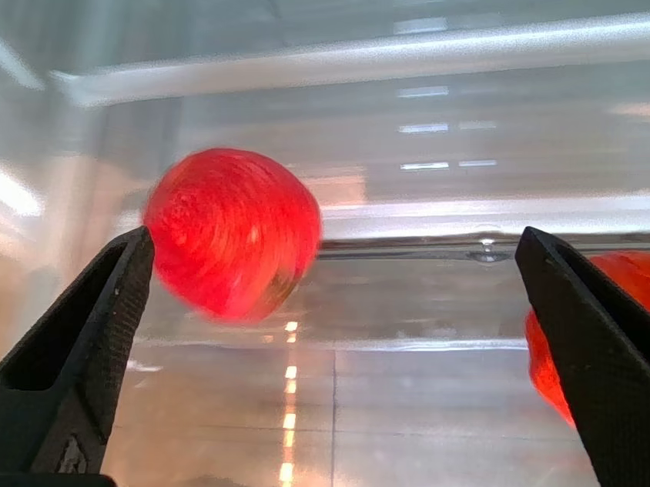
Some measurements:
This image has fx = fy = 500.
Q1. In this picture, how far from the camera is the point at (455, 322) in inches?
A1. 12.5in.

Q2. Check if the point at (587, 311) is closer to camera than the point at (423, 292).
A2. yes

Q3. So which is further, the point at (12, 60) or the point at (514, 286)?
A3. the point at (514, 286)

